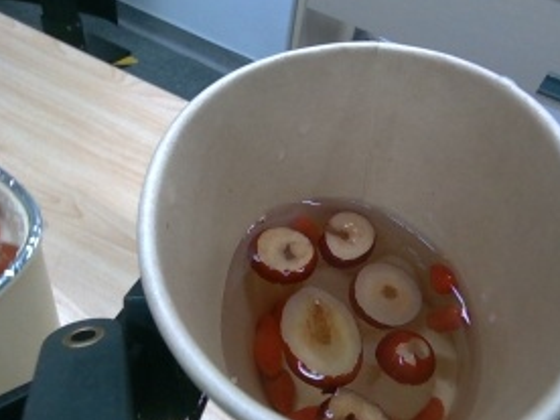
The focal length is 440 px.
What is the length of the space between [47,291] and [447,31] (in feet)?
4.427

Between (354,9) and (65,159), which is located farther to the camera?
(354,9)

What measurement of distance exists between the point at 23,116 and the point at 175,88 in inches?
48.53

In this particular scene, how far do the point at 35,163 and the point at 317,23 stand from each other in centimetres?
141.3

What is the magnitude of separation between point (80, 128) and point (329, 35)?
1506 mm

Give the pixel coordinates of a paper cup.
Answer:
(370,181)

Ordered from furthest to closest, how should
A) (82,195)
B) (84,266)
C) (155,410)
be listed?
(82,195)
(84,266)
(155,410)

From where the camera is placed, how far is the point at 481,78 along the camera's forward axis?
3.59 inches

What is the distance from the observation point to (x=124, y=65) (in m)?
1.662

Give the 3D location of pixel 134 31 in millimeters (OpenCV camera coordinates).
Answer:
(-587, -728, 1858)

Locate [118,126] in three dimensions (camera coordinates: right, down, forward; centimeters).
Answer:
(-15.8, -8.2, 45.0)

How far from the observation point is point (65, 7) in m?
1.529

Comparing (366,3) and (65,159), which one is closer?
(65,159)

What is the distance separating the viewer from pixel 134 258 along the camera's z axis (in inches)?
13.45

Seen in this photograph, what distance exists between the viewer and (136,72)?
1.649 metres

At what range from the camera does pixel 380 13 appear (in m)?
1.358

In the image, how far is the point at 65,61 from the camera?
0.517 meters

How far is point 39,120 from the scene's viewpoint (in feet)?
1.442
